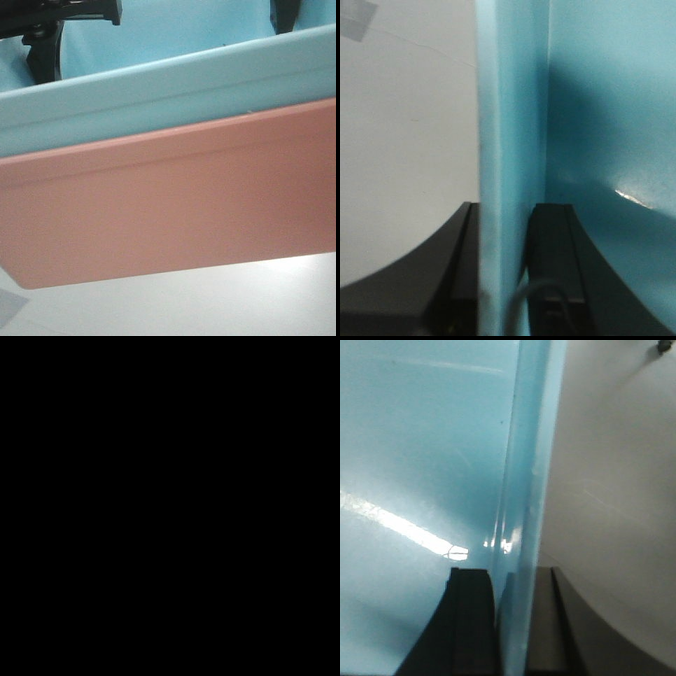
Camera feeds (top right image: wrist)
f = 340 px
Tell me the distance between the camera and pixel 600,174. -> From the look of it, pixel 600,174 is 14.9 cm from the camera.
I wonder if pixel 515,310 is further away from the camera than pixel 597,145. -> no
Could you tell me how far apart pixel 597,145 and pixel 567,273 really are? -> Pixel 597,145 and pixel 567,273 sit about 8.3 cm from each other.
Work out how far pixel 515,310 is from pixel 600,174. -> The distance separating pixel 515,310 and pixel 600,174 is roughly 8.0 cm.
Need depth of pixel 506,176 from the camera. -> The depth at pixel 506,176 is 8.1 cm.
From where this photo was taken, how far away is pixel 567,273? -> From the viewpoint of this photo, pixel 567,273 is 7.6 cm away.
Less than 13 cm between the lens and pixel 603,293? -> yes
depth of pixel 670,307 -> Pixel 670,307 is at a depth of 15.0 cm.
